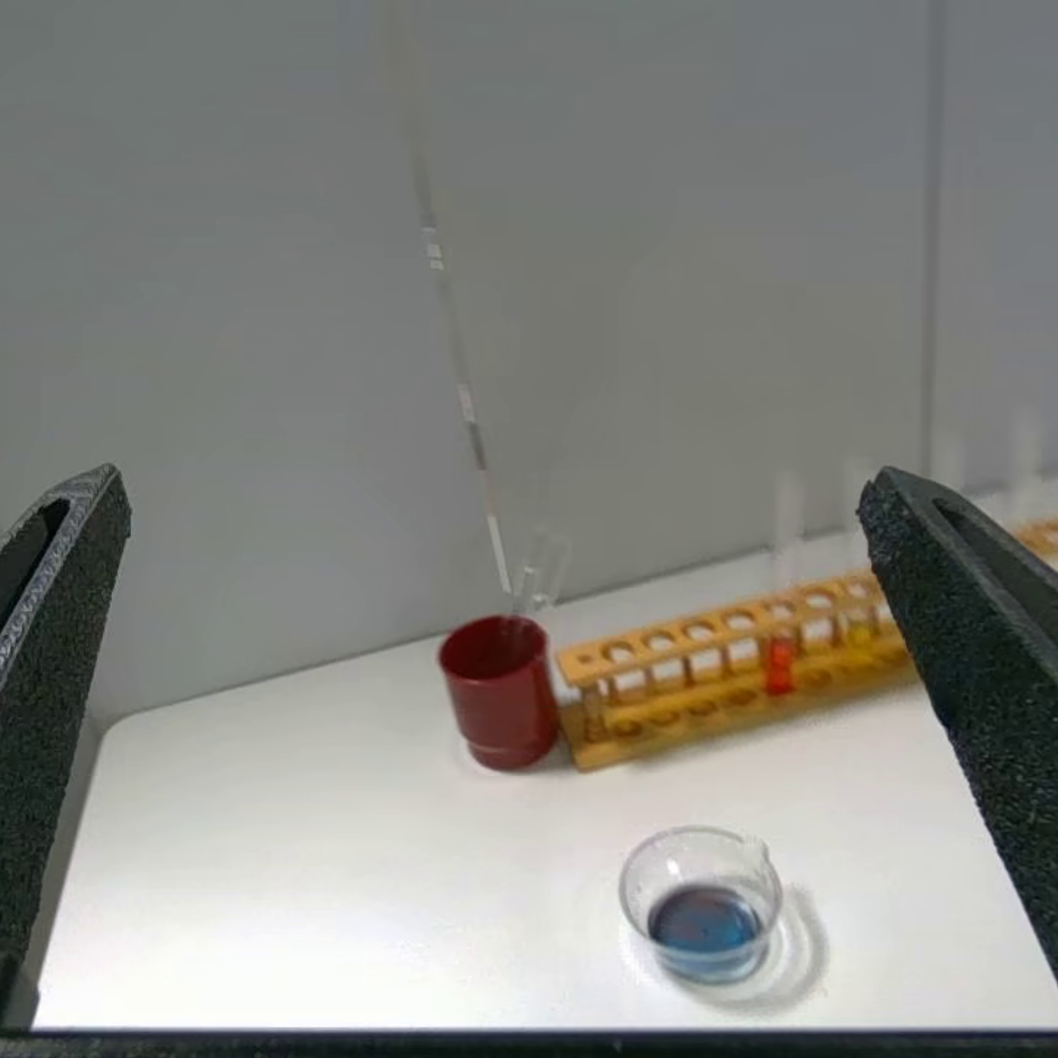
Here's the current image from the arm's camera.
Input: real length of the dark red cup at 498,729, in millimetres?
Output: approx. 111 mm
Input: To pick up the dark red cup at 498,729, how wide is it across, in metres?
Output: approx. 0.072 m
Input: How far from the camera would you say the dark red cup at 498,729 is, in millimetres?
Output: approx. 673 mm
